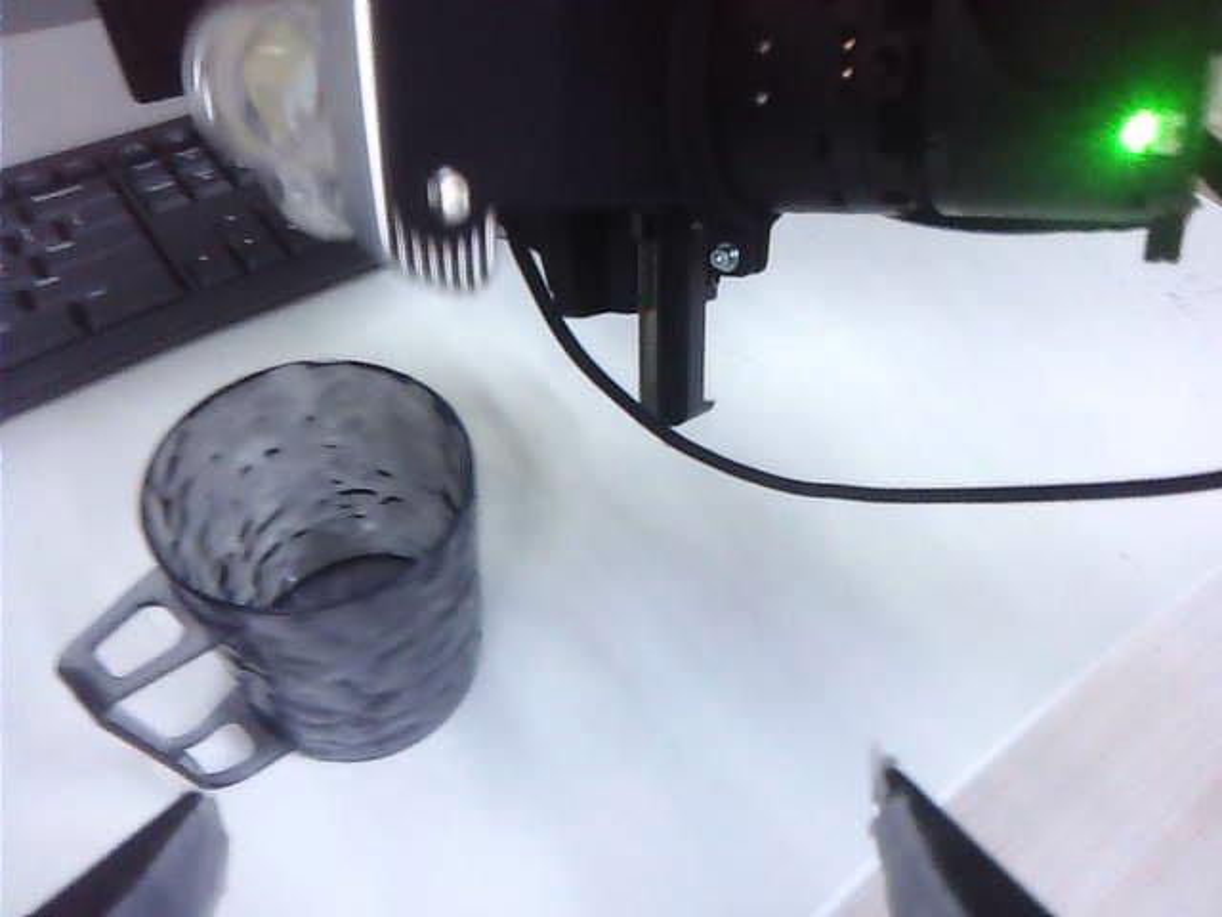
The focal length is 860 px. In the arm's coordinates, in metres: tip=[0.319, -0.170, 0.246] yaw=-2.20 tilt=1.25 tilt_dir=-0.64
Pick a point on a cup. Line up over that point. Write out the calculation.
Cup: at (316, 554)
Where the gripper would land: below the image
Offset right in the image ≈ -0.091 m
Offset up in the image ≈ 0.139 m
Image right, in the arm's axes = (cos(yaw), sin(yaw)) = (cos(-2.20), sin(-2.20)) = (-0.589, -0.808)
Image up, in the arm's axes = (-sin(yaw), cos(yaw)) = (0.808, -0.589)
Move = offset right * image right + offset up * image up = -0.091 * (-0.589, -0.808) + 0.139 * (0.808, -0.589) = (0.166, -0.008) m
Goal = tip + move = (0.319, -0.170) + (0.166, -0.008) = (0.485, -0.178) m
Length of the move = sqrt(0.166^2 + (-0.008)^2) = 0.166 m
Lined up before the move (within 0.02 m)? 0.166 >= 0.02, so no
